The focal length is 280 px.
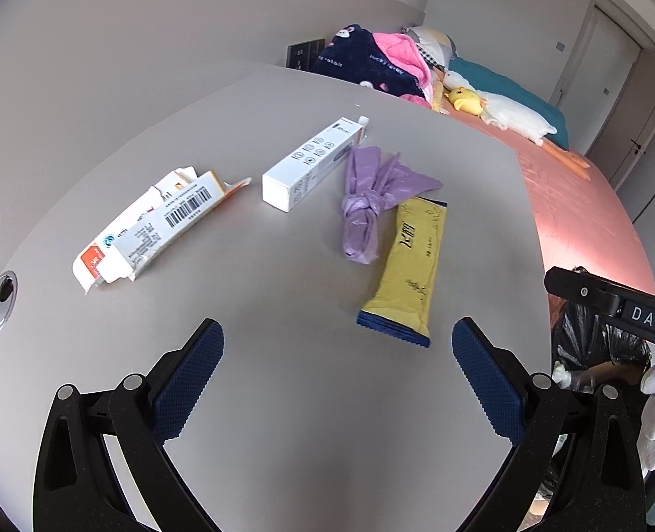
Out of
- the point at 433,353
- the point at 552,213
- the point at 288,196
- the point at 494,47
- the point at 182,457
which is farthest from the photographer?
the point at 494,47

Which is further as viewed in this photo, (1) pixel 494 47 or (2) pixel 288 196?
(1) pixel 494 47

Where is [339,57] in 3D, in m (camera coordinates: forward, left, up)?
(0.510, -0.021, 0.469)

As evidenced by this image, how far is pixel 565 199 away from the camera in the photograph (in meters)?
0.914

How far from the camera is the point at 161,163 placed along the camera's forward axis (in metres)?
0.243

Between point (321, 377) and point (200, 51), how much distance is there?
1.385 feet

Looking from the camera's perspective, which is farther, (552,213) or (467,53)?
(467,53)

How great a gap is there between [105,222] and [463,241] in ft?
1.068

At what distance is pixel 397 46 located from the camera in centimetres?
49.1

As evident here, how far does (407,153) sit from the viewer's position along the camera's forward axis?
311 mm

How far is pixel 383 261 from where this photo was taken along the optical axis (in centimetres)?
21.0

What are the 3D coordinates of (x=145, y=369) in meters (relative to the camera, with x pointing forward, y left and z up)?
(0.137, 0.111, -0.064)

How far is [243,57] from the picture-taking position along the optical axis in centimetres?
36.7

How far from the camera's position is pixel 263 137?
288 millimetres

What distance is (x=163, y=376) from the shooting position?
71mm

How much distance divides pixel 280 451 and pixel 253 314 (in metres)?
0.085

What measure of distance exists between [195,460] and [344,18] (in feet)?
3.115

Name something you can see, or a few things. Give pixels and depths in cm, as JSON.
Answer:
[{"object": "torn white-and-orange carton", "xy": [155, 228], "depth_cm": 15.3}, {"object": "yellow packet", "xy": [407, 269], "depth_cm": 17.9}, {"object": "grey table", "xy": [293, 392], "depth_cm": 14.8}, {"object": "knotted purple plastic bag", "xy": [366, 205], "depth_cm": 21.7}, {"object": "long white box", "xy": [311, 164], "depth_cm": 22.4}]
